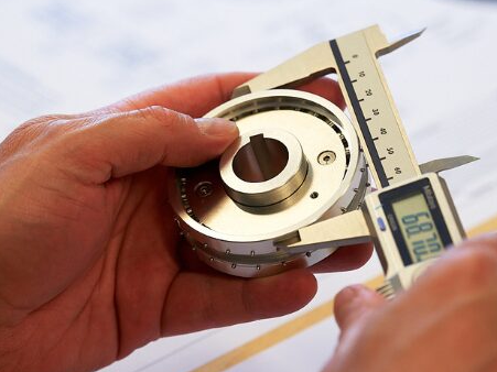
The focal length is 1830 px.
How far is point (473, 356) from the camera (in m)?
0.520
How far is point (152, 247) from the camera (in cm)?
66.2
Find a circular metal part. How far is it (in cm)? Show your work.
Position in the image: (269, 182)
Opposite edges: (198, 254), (342, 111)
Apparent span = √((342 − 198)² + (254 − 111)²) = 203 px
Physical span ≈ 6.9 cm
Distance from the camera = focal length × physical span / apparent span = 1830 × 6.9 / 203 = 62.2 cm
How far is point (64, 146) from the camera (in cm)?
62.2
